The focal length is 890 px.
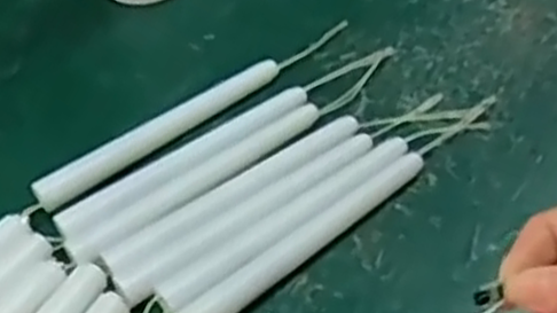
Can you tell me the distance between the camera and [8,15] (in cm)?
57.1

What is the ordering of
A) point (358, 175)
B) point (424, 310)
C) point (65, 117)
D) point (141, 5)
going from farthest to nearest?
point (141, 5)
point (65, 117)
point (358, 175)
point (424, 310)

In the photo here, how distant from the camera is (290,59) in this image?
1.731 ft

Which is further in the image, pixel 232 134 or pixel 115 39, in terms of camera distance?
pixel 115 39

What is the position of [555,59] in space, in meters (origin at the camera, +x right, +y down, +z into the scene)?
(0.164, -0.057, 0.518)

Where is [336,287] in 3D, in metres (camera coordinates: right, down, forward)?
(0.028, 0.063, 0.430)

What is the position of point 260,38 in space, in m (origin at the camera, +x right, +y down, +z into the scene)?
(-0.011, -0.074, 0.554)

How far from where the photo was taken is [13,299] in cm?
42.6

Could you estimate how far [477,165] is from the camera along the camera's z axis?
0.470m

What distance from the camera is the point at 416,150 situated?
1.536ft

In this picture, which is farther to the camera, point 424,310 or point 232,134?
point 232,134

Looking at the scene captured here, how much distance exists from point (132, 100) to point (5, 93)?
74 mm

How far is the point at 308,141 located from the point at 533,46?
0.153 metres

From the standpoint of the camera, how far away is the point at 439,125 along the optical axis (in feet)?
1.603

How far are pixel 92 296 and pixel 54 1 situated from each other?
0.234 meters

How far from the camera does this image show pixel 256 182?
0.467 metres

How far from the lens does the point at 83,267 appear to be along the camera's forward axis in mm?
435

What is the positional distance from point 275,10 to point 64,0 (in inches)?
5.40

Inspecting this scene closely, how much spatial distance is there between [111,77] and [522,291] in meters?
0.294

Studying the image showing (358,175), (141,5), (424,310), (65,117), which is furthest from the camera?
(141,5)

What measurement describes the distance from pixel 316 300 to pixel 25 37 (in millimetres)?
262

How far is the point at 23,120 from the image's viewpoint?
0.513m
